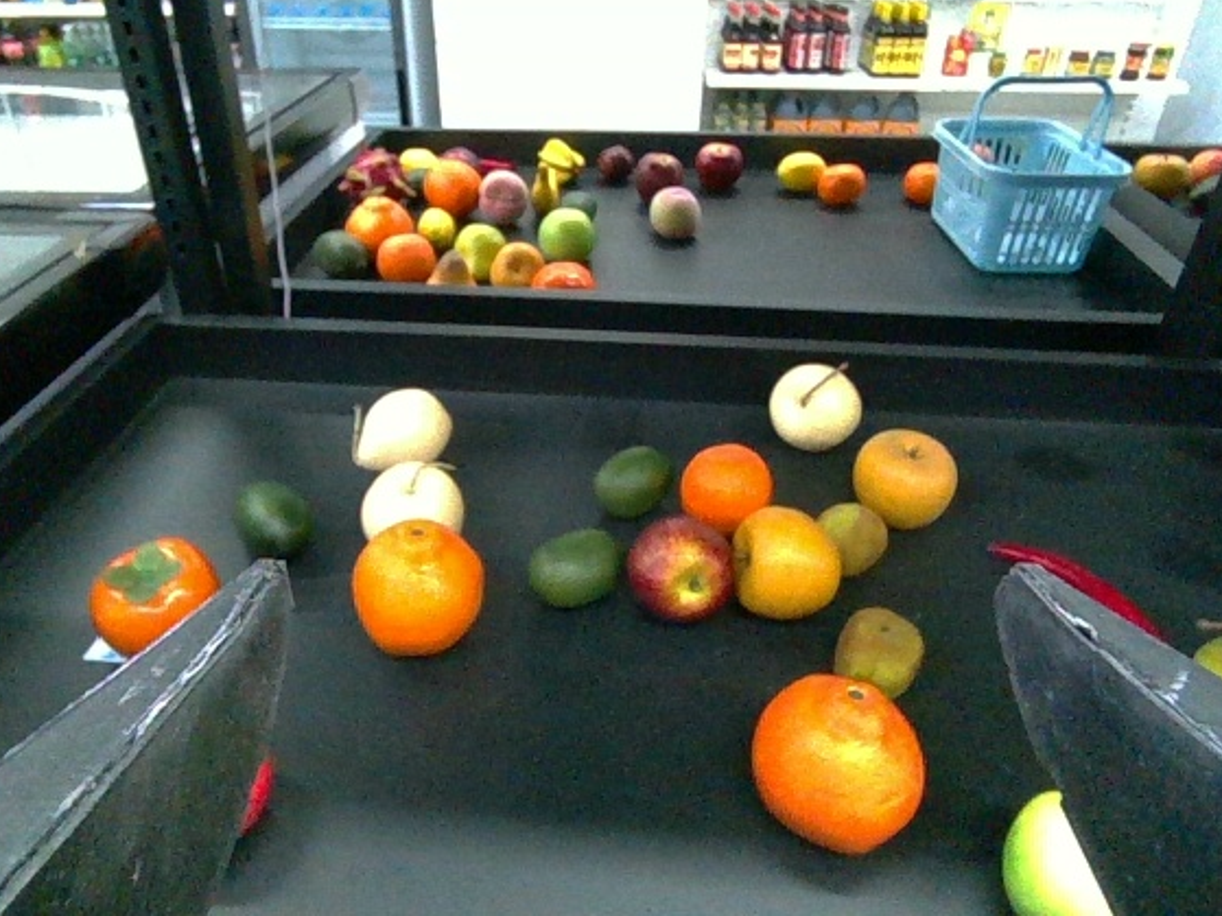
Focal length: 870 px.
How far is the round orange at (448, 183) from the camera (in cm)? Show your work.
Physical span ≈ 9.4 cm
Edge pixels: (426, 172), (477, 198)
Span in the image = √((477 - 426)² + (198 - 172)²) = 57 px
Depth = focal length · physical span / span in the image = 870 · 9.4 / 57 = 143.5 cm
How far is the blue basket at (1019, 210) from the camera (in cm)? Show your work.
Physical span ≈ 25.4 cm
Edge pixels: (941, 174), (1129, 174)
Span in the image = 1129 - 941 = 188 px
Depth = focal length · physical span / span in the image = 870 · 25.4 / 188 = 117.5 cm
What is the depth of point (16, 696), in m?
0.607
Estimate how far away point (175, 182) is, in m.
0.901
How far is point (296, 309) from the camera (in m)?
1.057
